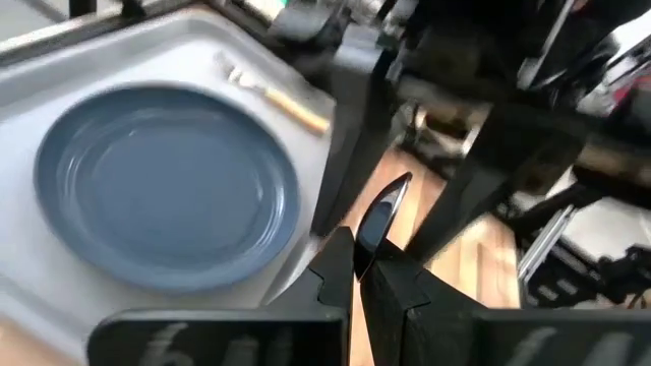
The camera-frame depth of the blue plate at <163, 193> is 349 mm.
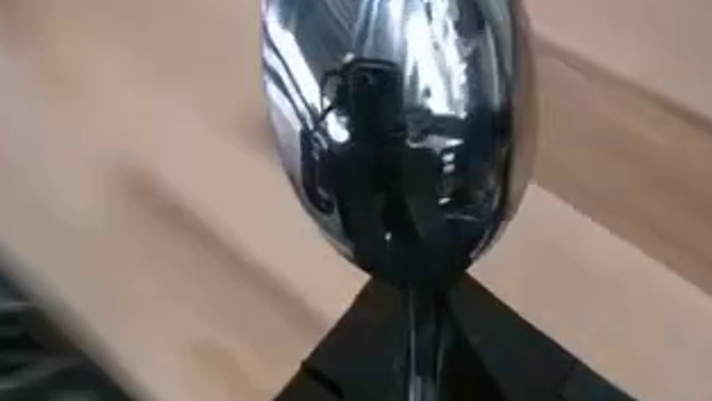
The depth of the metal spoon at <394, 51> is 96 mm.
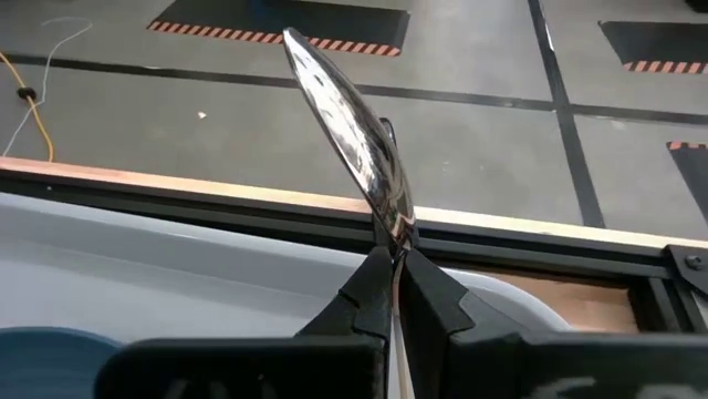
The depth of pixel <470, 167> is 1423 mm.
